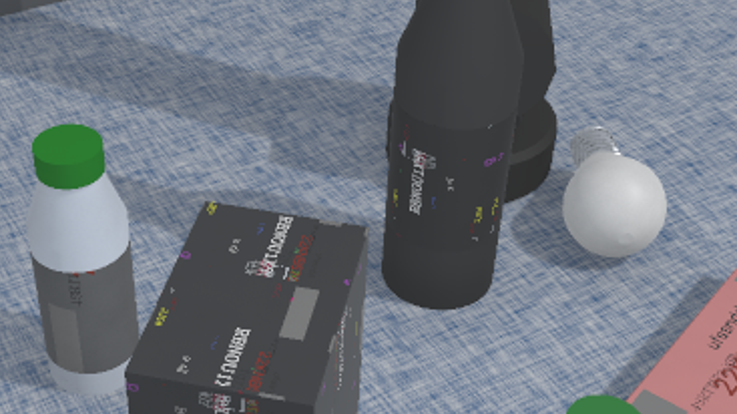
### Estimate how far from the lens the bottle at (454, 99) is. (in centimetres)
59.5

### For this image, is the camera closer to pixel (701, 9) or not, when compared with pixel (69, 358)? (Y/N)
N

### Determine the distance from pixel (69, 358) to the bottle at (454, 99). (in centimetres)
21.7

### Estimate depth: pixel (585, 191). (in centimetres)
68.9

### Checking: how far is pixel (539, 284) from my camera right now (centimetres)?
69.7

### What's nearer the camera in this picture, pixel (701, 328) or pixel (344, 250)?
pixel (344, 250)

